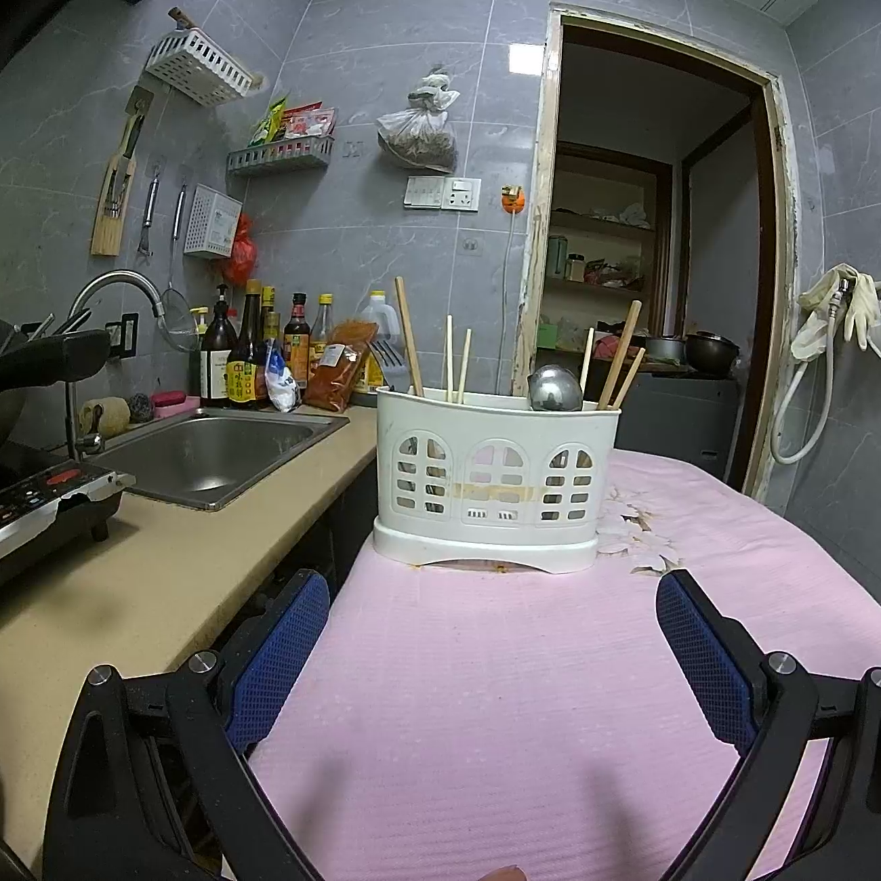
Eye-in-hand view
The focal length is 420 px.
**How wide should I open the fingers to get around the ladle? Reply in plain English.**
I'd say 39 mm.

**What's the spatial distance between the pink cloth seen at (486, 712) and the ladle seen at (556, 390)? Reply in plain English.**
Roughly 215 mm in a straight line.

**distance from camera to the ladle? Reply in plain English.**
Looks like 294 mm.

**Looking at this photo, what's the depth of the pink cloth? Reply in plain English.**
The pink cloth sits about 173 mm away.

